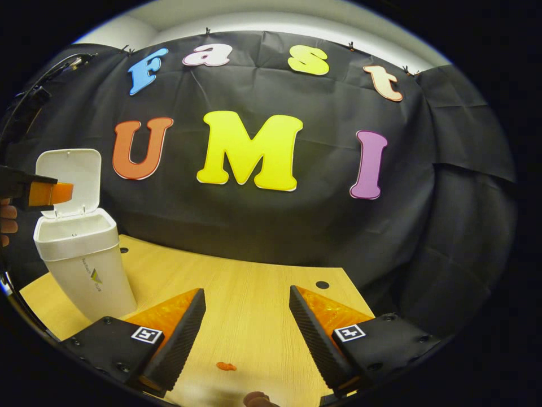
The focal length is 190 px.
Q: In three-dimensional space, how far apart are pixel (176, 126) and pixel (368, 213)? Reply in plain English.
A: The Euclidean distance from pixel (176, 126) to pixel (368, 213) measures 87.1 centimetres.
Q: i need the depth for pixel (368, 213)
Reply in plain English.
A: Pixel (368, 213) sits 66.6 centimetres from the camera.
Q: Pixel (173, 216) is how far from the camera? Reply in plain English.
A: In camera coordinates, pixel (173, 216) has a depth of 65.9 centimetres.
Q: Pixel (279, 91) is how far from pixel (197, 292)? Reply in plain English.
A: Straight-line distance, pixel (197, 292) to pixel (279, 91): 76.4 centimetres.
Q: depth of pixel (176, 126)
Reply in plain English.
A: Seen from the camera, pixel (176, 126) lies at a depth of 59.3 centimetres.
